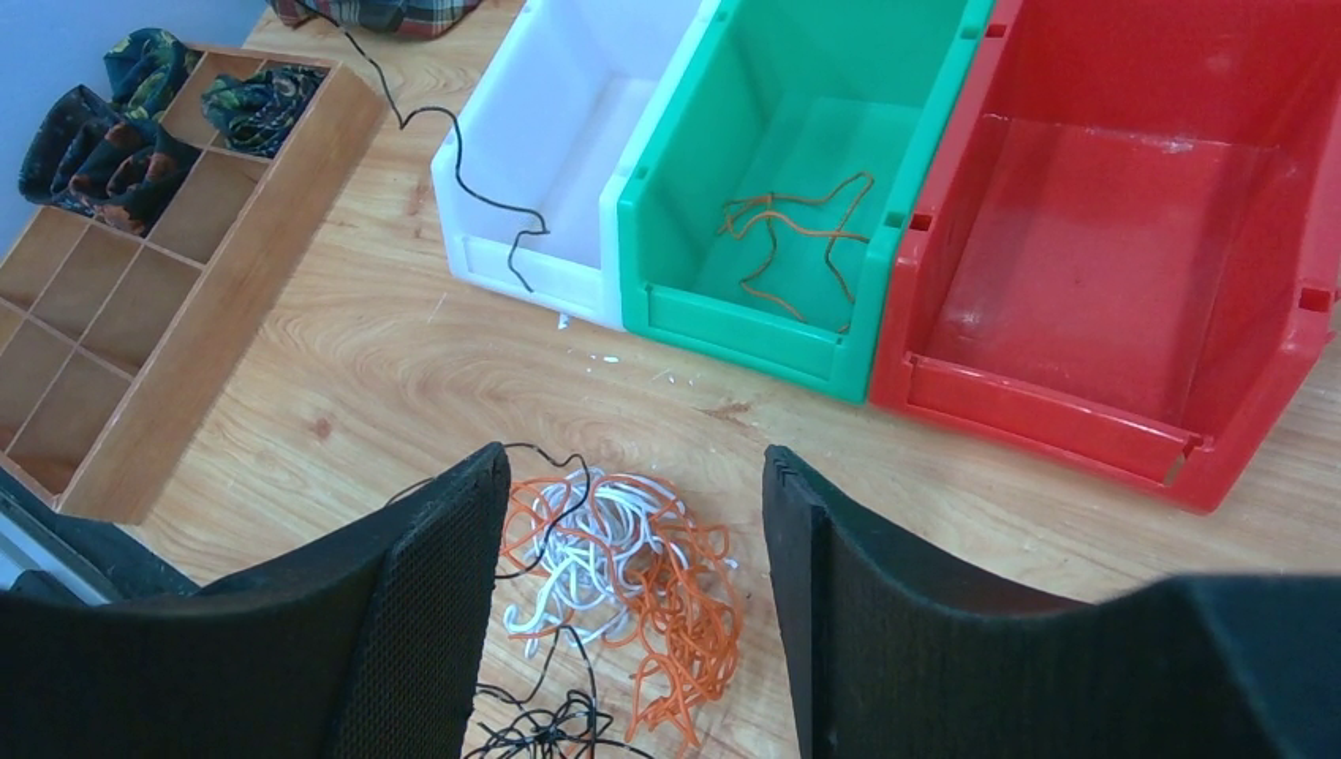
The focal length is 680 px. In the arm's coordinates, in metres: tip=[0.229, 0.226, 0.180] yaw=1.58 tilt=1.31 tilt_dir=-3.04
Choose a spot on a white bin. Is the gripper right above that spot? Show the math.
White bin: pixel (570, 98)
Where the gripper would land: (788, 574)
Offset right in the picture: about -0.106 m
Offset up in the picture: about 0.282 m
Picture right, in the arm's axes = (cos(yaw), sin(yaw)) = (cos(1.58), sin(1.58)) = (-0.009, 1.000)
Picture up, in the arm's axes = (-sin(yaw), cos(yaw)) = (-1.000, -0.009)
Move = offset right * picture right + offset up * picture up = -0.106 * (-0.009, 1.000) + 0.282 * (-1.000, -0.009) = (-0.281, -0.109) m
New position = tip + move = (0.229, 0.226) + (-0.281, -0.109) = (-0.052, 0.117) m
Length of the move = sqrt((-0.281)^2 + (-0.109)^2) = 0.301 m
Lined up (within 0.02 m)? 0.301 >= 0.02, so no
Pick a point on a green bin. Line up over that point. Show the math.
Green bin: pixel (816, 94)
Where the gripper would land: (788, 574)
Offset right in the picture: about 0.037 m
Offset up in the picture: about 0.253 m
Picture right, in the arm's axes = (cos(yaw), sin(yaw)) = (cos(1.58), sin(1.58)) = (-0.009, 1.000)
Picture up, in the arm's axes = (-sin(yaw), cos(yaw)) = (-1.000, -0.009)
Move = offset right * picture right + offset up * picture up = 0.037 * (-0.009, 1.000) + 0.253 * (-1.000, -0.009) = (-0.253, 0.035) m
New position = tip + move = (0.229, 0.226) + (-0.253, 0.035) = (-0.024, 0.261) m
Length of the move = sqrt((-0.253)^2 + 0.035^2) = 0.255 m
Lined up before moving (within 0.02 m)? 0.255 >= 0.02, so no
